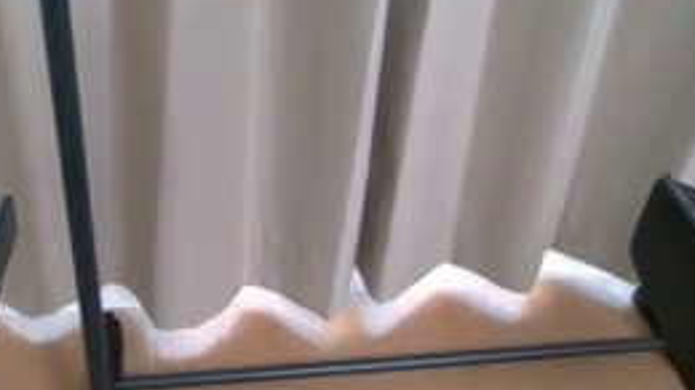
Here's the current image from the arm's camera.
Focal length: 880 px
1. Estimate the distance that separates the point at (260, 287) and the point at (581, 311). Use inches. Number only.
17.6
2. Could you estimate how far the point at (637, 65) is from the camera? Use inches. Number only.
43.0
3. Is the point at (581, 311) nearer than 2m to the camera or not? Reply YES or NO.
YES
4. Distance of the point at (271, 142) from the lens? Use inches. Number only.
40.5
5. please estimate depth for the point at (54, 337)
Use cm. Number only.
109.9
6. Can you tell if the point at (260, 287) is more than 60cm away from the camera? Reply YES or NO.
YES
